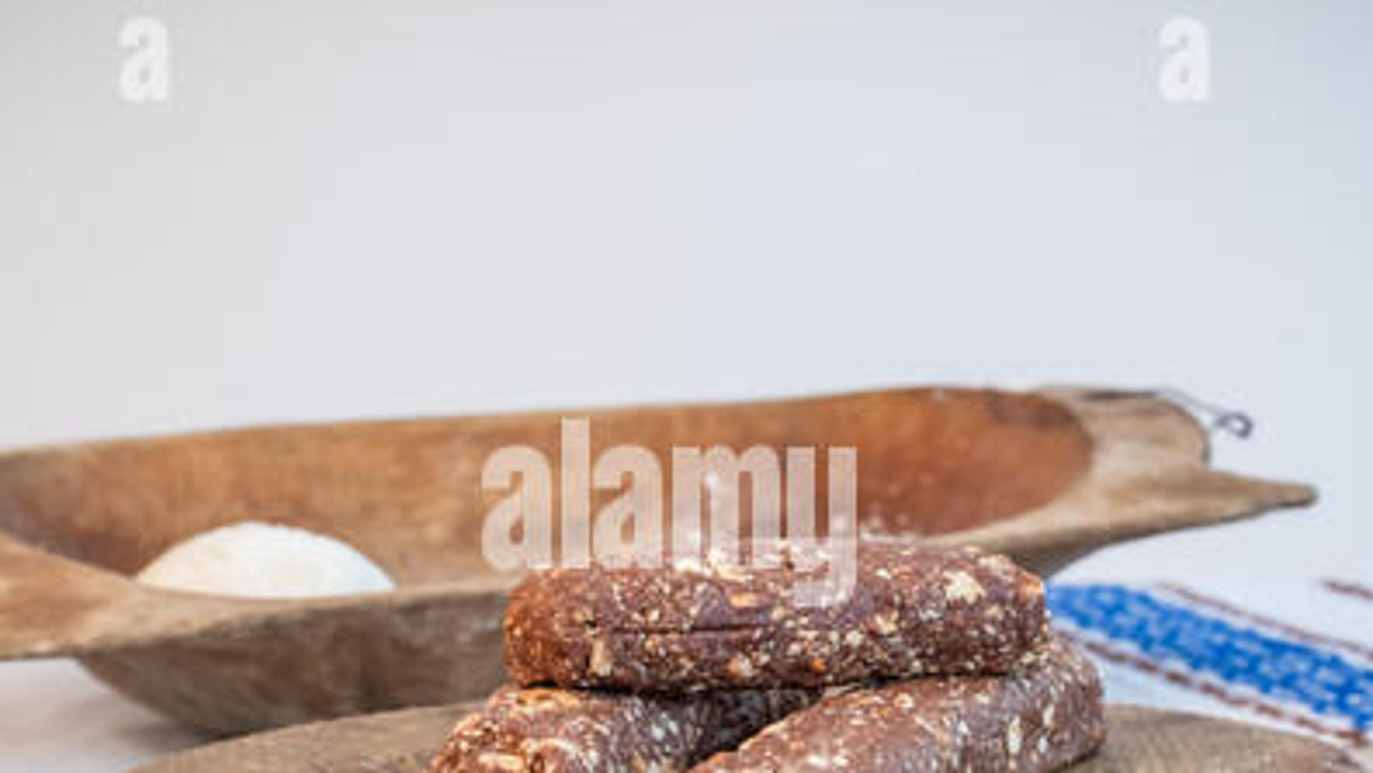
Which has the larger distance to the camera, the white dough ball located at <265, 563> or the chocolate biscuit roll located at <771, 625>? The white dough ball.
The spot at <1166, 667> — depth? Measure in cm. 173 cm.
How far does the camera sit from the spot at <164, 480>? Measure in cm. 176 cm.
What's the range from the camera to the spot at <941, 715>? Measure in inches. 45 in.
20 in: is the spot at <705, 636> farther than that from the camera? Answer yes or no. Yes.
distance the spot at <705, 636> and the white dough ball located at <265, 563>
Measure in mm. 500 mm.
